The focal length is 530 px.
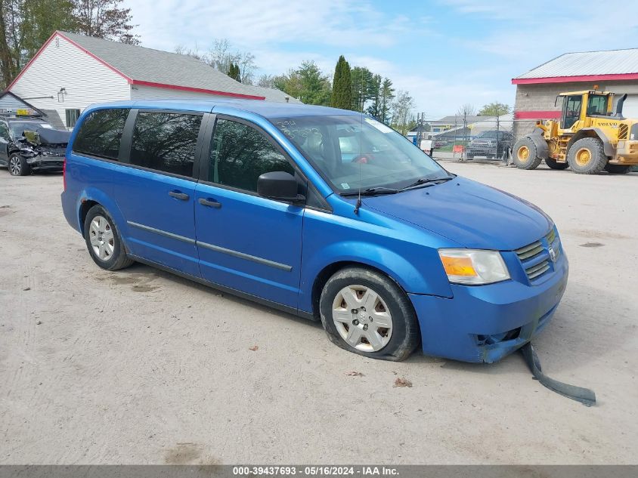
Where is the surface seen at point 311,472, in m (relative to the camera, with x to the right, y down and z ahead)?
(-0.04, 1.15, 2.59)

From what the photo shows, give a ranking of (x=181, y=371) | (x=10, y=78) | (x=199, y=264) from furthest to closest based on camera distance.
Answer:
1. (x=10, y=78)
2. (x=199, y=264)
3. (x=181, y=371)

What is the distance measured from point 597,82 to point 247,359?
28.4 m

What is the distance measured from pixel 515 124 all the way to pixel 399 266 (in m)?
28.7

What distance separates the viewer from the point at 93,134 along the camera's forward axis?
5.64m

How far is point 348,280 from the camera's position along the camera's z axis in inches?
145

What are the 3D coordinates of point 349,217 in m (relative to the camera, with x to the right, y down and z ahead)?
(0.21, -0.15, 3.65)

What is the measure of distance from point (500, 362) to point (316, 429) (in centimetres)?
153

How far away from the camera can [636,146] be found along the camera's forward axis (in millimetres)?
17196

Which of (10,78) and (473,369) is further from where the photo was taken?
(10,78)

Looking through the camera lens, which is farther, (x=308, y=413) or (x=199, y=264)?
(x=199, y=264)

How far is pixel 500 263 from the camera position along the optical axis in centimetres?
335

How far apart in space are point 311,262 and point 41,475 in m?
2.07

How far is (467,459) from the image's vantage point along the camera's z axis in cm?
268

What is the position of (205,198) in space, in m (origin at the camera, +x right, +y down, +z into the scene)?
(-0.95, -0.34, 4.40)

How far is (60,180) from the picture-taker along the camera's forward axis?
14716 millimetres

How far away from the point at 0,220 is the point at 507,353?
8365mm

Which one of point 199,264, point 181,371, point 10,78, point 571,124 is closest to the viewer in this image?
point 181,371

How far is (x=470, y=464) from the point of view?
264cm

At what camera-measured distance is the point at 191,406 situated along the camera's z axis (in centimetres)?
316

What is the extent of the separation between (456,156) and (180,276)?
2632cm

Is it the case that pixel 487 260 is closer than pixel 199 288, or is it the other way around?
pixel 487 260

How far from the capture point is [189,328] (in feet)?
14.1
